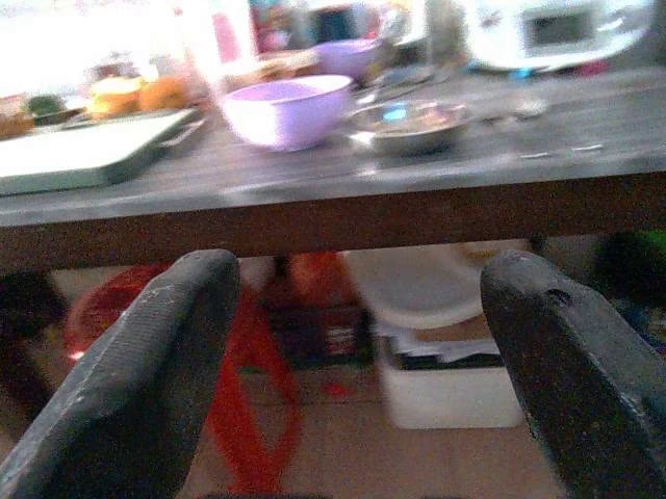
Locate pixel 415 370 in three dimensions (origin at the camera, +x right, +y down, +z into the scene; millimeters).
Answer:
(158, 245, 841)

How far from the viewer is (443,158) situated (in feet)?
1.32

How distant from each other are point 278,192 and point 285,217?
2.6 cm

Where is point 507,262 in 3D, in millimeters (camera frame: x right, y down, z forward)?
(38, 3, 94)

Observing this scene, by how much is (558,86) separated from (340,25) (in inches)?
18.78

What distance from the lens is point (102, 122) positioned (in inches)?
26.27

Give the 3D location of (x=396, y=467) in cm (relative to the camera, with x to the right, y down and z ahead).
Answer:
(12.6, 46.0, 88.1)

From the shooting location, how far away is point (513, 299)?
85mm

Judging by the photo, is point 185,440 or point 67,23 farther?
point 67,23

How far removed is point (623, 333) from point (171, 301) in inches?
2.86

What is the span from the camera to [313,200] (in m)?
0.39

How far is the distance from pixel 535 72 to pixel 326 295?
637 millimetres

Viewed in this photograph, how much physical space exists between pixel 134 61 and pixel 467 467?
1.09m

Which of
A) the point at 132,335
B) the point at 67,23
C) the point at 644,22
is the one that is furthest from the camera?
the point at 67,23

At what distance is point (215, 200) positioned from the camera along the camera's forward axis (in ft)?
1.30

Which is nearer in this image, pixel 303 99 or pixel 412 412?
pixel 303 99

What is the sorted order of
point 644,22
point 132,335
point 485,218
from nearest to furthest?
point 132,335, point 485,218, point 644,22

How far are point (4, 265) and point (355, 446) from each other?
2.463 ft

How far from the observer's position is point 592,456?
63 mm

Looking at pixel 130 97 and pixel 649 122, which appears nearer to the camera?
pixel 649 122

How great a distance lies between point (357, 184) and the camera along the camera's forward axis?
1.259 feet

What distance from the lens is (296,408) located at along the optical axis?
3.229 feet

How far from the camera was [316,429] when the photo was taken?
97.8cm
